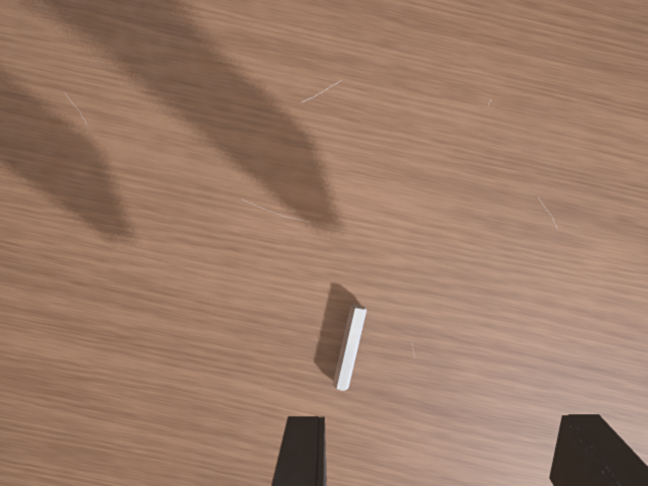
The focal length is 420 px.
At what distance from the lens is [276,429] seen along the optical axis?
0.509ft

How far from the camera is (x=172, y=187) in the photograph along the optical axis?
147 mm

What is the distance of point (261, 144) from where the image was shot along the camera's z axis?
0.479 ft

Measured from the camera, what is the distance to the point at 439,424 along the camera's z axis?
0.155 meters

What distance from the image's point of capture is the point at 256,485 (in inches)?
6.18

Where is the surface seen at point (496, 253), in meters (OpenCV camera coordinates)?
(0.061, 0.004, 0.149)

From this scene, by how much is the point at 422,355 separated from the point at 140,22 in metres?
0.152

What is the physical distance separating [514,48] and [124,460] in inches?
7.99

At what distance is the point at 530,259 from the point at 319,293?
7.6cm

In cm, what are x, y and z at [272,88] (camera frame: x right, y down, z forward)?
(-1.8, -5.3, 14.4)

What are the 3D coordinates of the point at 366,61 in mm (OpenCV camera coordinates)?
(14, -62, 143)

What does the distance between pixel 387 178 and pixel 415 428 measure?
92 millimetres

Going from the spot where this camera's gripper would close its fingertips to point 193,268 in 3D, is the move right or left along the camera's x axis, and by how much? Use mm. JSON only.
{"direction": "left", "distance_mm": 77}

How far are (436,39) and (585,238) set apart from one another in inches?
3.41

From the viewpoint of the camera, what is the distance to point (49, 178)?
0.147m

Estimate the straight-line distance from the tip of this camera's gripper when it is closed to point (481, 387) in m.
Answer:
0.049

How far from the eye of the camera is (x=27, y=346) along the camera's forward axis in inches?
6.01

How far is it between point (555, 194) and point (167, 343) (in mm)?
148

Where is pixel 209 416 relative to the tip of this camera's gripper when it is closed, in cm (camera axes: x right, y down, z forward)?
(-7.3, 0.9, 4.3)

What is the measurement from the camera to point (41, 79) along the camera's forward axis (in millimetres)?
144

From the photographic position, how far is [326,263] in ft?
0.491
